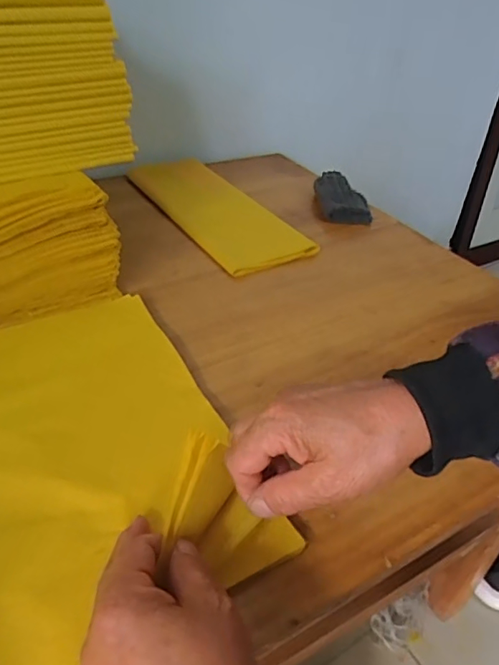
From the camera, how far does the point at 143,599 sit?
22.6 cm

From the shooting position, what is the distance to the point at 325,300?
0.535 meters

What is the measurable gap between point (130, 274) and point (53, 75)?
0.666 ft

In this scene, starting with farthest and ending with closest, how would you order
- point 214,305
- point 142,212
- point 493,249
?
1. point 493,249
2. point 142,212
3. point 214,305

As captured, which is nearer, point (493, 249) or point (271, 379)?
point (271, 379)

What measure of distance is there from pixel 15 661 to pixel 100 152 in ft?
1.313

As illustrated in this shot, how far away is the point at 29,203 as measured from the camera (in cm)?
42.0

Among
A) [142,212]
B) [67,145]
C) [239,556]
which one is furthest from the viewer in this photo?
[142,212]

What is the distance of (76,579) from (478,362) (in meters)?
0.252

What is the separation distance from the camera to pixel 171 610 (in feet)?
0.730

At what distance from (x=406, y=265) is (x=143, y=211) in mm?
341

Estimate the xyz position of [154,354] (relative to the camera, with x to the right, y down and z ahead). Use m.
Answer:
(-0.082, 0.019, 0.439)

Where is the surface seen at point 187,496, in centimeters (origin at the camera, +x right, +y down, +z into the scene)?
(-3.5, 9.4, 29.1)

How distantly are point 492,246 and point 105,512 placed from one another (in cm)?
150.6

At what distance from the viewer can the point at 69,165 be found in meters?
0.467

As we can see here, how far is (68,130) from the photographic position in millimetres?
456

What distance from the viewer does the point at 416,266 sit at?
0.602 m

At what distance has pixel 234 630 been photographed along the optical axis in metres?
0.223

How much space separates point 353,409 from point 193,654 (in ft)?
0.442

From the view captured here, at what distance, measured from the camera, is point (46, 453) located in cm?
34.9

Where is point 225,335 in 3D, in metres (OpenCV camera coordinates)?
(-0.023, 0.003, 0.484)

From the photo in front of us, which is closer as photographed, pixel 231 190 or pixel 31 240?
pixel 31 240

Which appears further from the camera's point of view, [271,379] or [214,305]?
[214,305]
